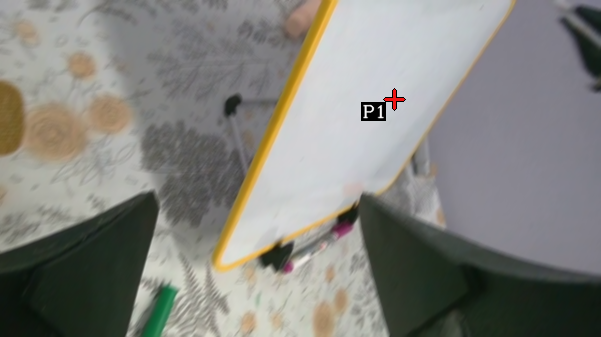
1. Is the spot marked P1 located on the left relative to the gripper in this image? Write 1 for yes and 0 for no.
0
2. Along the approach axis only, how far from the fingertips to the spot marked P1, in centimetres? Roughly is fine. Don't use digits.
sixteen centimetres
